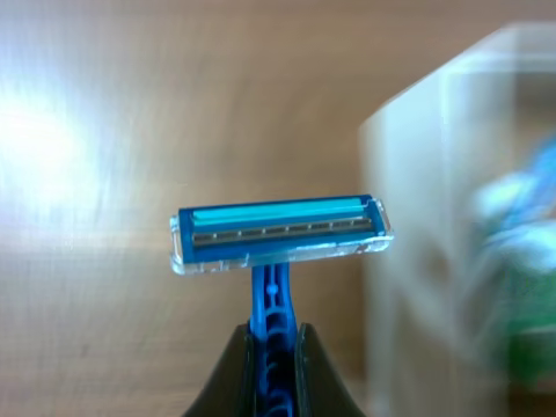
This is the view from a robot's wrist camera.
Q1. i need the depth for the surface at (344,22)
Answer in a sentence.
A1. In this image, the depth of the surface at (344,22) is roughly 21.0 cm.

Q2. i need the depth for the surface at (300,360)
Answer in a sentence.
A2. In this image, the depth of the surface at (300,360) is roughly 7.3 cm.

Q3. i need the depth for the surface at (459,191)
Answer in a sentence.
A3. In this image, the depth of the surface at (459,191) is roughly 22.1 cm.

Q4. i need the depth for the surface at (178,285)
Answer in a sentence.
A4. In this image, the depth of the surface at (178,285) is roughly 21.2 cm.

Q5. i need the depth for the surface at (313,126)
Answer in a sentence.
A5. In this image, the depth of the surface at (313,126) is roughly 21.3 cm.

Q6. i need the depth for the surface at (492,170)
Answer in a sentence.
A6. In this image, the depth of the surface at (492,170) is roughly 22.2 cm.

